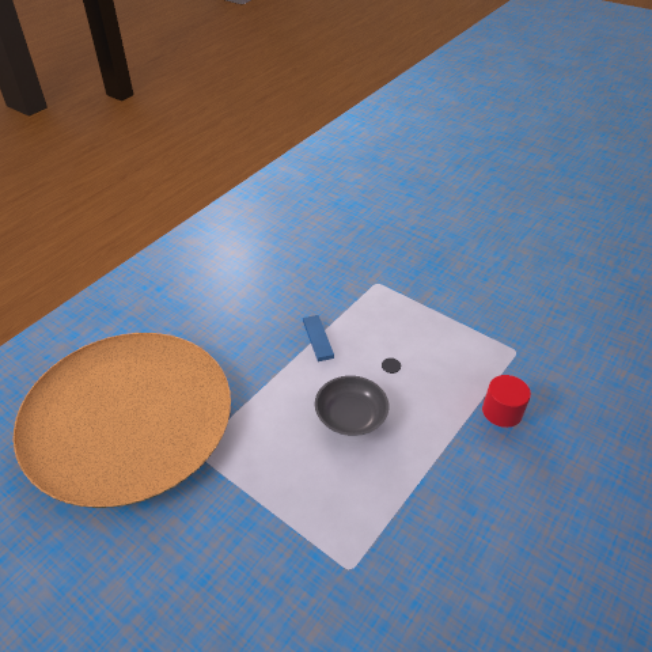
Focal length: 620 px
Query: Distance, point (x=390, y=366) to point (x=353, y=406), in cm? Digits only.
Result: 8.0
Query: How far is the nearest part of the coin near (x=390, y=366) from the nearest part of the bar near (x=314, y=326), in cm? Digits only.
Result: 5.9
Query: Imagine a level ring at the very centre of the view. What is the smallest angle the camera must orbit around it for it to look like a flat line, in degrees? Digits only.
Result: 45
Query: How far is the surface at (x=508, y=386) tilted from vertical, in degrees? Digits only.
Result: 90
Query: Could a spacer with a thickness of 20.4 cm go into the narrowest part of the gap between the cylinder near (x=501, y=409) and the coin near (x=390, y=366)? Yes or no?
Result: No.
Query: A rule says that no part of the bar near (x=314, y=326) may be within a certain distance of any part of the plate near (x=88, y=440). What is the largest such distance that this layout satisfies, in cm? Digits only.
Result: 11.6
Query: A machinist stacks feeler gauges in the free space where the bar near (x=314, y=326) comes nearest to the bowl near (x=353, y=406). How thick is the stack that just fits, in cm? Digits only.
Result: 4.8
